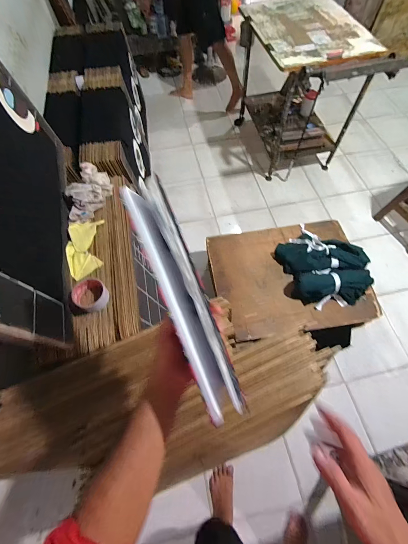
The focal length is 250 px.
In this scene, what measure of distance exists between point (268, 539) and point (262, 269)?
1169 millimetres

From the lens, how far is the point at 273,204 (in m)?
1.928

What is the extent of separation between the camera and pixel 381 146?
6.845ft

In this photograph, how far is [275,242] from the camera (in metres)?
1.454

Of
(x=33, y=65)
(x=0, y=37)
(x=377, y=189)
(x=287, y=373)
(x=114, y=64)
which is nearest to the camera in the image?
(x=287, y=373)

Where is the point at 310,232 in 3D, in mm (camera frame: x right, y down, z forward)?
(601, -223, 1445)

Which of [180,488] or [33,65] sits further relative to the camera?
[33,65]

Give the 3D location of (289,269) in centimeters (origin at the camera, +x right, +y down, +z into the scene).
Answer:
(45.7, -1.1, 135.7)

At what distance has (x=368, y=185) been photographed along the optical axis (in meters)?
1.968

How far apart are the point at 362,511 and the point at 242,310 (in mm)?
980

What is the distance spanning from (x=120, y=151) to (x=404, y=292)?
184.1cm

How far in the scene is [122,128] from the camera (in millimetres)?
1516

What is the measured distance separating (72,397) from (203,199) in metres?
1.615

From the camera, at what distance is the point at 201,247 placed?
160.6 cm

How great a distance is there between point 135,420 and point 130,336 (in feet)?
1.070

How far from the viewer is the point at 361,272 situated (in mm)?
1272

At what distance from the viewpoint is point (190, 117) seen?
2.407 m

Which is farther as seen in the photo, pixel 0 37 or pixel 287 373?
pixel 0 37

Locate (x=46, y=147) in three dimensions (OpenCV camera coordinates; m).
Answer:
(-0.502, -0.397, 0.810)

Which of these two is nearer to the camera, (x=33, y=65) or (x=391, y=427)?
(x=391, y=427)

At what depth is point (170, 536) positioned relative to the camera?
3.465 feet

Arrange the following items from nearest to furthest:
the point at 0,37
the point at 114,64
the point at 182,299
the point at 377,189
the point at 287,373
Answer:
the point at 182,299, the point at 287,373, the point at 0,37, the point at 114,64, the point at 377,189

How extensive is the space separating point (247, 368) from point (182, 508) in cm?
94.1
